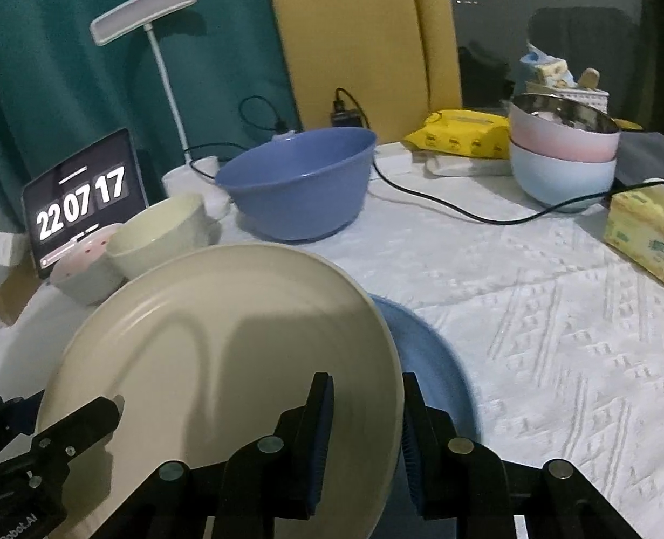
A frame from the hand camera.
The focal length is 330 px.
### From where this photo was taken, how far away is the cream plate located at (217, 368) (centimeters)? Reply in plain English.
16.1 centimeters, roughly.

### Can you tell how far the blue plate located at (432, 368) is from the camera (centimeters)? Reply in plain English.
It's about 15.3 centimeters away.

### Pixel (503, 143) is how far from the camera (centimeters)? Reply in plain English.
Its depth is about 34.8 centimeters.

### Does pixel (127, 377) appear closer to the camera than pixel (365, 261) in this picture?
Yes.

### What distance is there between the blue plate located at (432, 368) and pixel (503, 143) (centimeters)? Reply in plain English.
That's roughly 32.5 centimeters.

### Looking at this photo, is pixel (202, 434) or pixel (323, 440) farther from where the picture was taken? Reply in plain English.
Pixel (202, 434), by depth.

### For the log: distance between the cream plate located at (217, 368) and pixel (202, 434) (centimeters)? Reply in plain English.
I get 3.6 centimeters.

### Tell me the distance from the camera to pixel (444, 12). (in centimeters) Reply in plain English.
It's roughly 32.2 centimeters from the lens.

